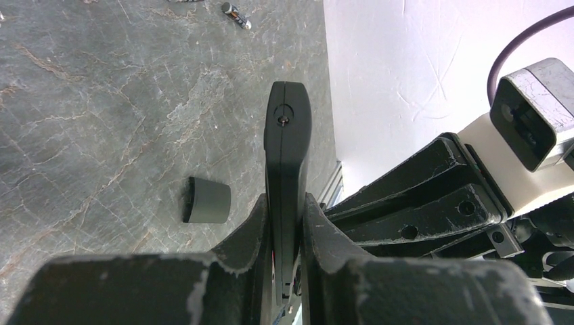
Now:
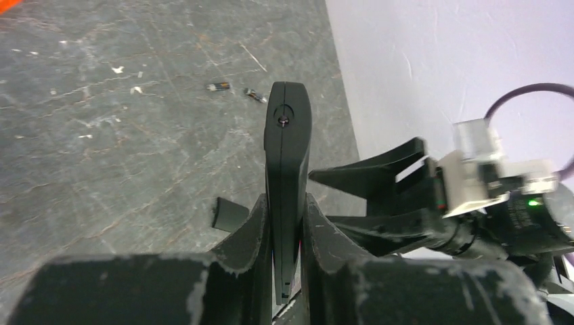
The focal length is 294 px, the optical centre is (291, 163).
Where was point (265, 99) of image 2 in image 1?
[249, 24]
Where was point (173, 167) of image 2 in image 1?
[120, 138]
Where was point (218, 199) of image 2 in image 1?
[191, 179]
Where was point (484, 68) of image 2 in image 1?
[487, 15]
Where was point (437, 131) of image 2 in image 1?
[420, 82]
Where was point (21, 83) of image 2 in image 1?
out of view
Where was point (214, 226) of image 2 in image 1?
[187, 220]
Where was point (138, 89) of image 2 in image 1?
out of view
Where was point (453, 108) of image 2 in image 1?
[443, 59]
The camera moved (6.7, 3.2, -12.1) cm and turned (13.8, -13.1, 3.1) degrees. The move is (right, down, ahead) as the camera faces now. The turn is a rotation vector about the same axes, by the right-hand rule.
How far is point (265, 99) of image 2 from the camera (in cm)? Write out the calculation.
Same point in image 1: (249, 24)
Lens distortion: small
With the camera's turn undone = (249, 24) rotated by (-13.8, 13.1, -3.1) degrees = (312, 105)
Disparity in x = 312 - 265 = 47 px
Pixels from centre = 312 - 291 = 21 px
Depth = (focal length × move right - pixels from centre × move ahead) / disparity = (294 × 6.7 - 21 × (-12.1)) / 47 = (1969.8 - (-254.1)) / 47 = 2223.9 / 47 = 47.3 cm
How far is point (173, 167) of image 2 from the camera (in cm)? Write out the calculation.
Same point in image 1: (120, 138)
Lens distortion: small
With the camera's turn undone = (120, 138) rotated by (-13.8, 13.1, -3.1) degrees = (200, 215)
Disparity in y = 215 - 167 = 48 px
Pixels from centre = 215 - 163 = 52 px
Depth = (focal length × move down - pixels from centre × move ahead) / disparity = (294 × 3.2 - 52 × (-12.1)) / 48 = (940.8 - (-629.2)) / 48 = 1570 / 48 = 32.7 cm
